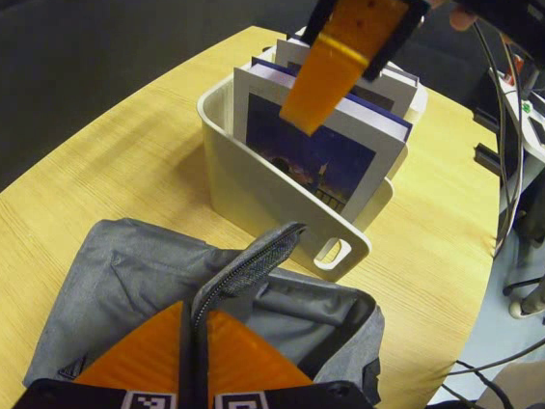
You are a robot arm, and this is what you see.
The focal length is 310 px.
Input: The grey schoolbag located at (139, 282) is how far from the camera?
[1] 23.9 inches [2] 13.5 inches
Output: [2]
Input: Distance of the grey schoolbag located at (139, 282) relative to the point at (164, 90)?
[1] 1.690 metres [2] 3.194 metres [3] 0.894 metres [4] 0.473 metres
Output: [4]
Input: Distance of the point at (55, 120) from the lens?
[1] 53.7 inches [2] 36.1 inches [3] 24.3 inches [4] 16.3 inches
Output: [4]
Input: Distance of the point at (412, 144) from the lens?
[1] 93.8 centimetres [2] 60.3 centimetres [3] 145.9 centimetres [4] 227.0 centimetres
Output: [2]
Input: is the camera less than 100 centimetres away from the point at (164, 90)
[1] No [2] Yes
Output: [2]
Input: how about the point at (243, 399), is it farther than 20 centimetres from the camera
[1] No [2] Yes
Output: [1]
